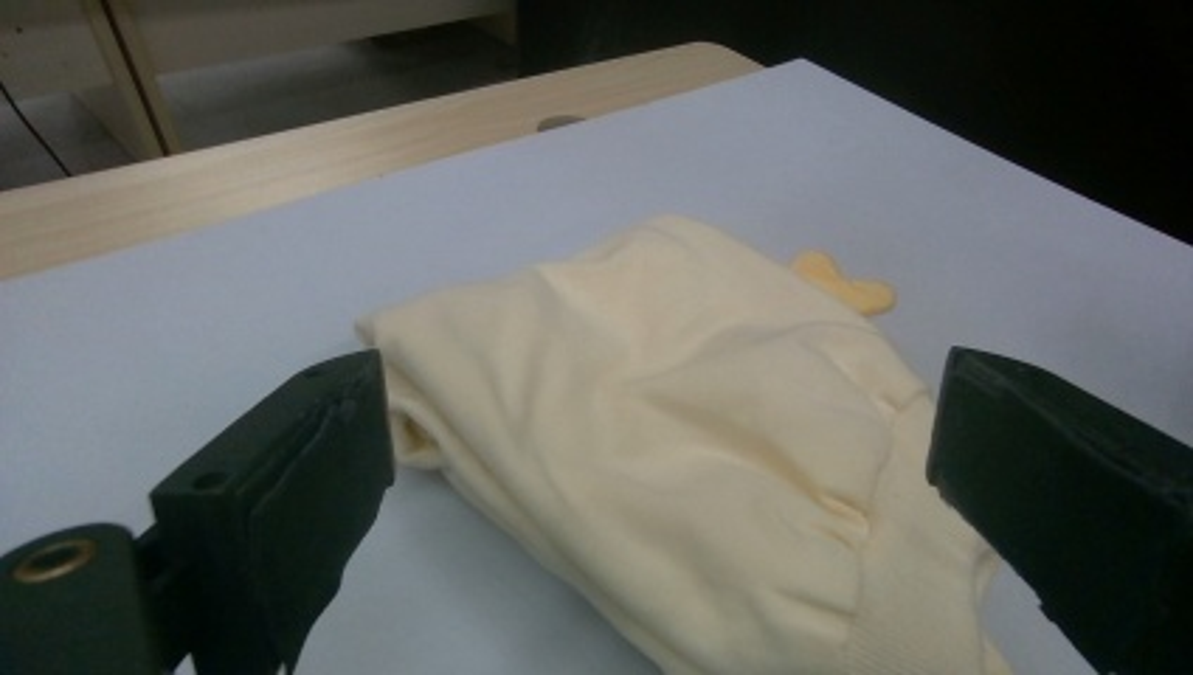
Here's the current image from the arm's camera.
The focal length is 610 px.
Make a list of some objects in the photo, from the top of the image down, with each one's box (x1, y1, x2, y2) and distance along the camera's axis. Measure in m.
cream folded cloth: [357, 217, 1007, 675]; 0.180 m
yellow bone-shaped object: [791, 250, 895, 315]; 0.240 m

